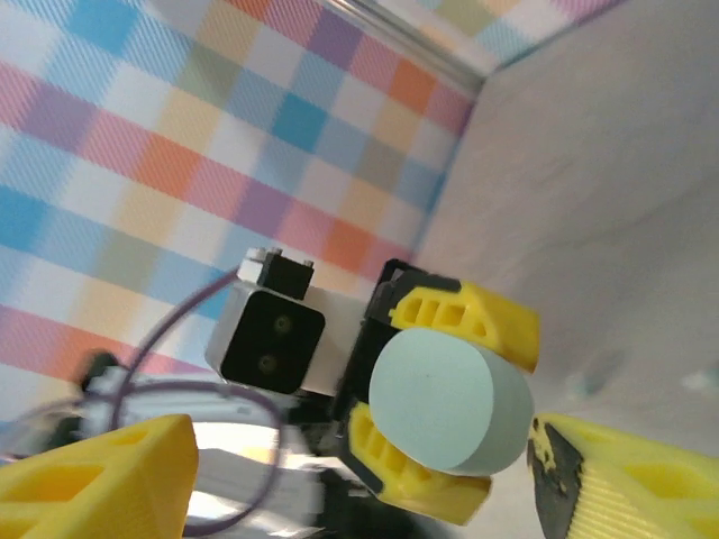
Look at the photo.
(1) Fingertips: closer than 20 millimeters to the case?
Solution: No.
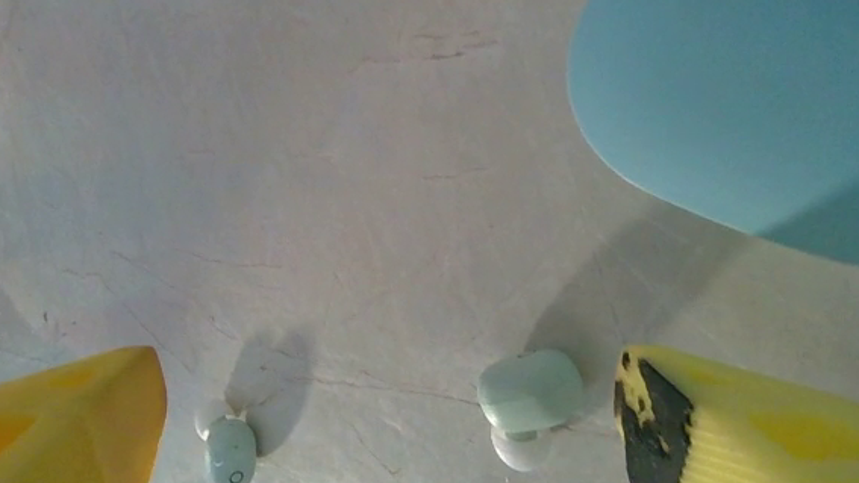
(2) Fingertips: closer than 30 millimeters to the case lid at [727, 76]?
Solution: No.
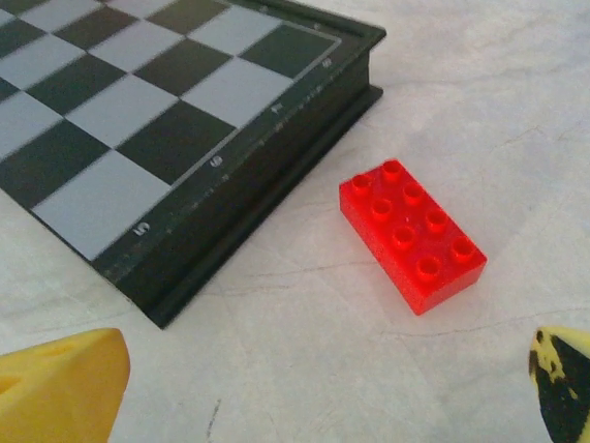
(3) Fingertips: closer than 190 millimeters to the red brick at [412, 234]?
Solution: Yes.
